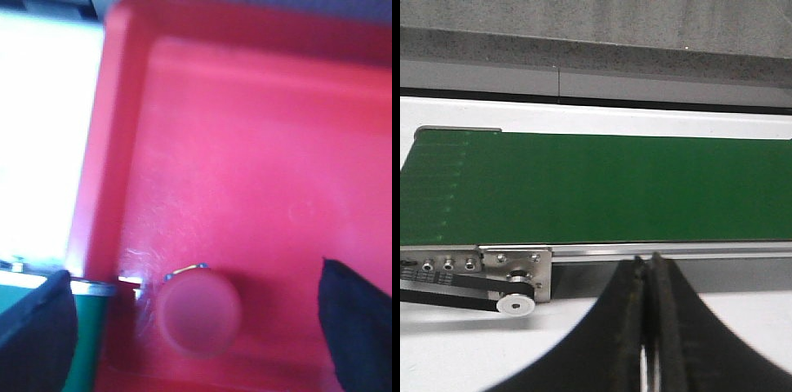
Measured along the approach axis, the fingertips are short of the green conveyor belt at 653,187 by 11.0 in.
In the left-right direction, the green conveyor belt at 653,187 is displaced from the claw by 0.5 in to the right.
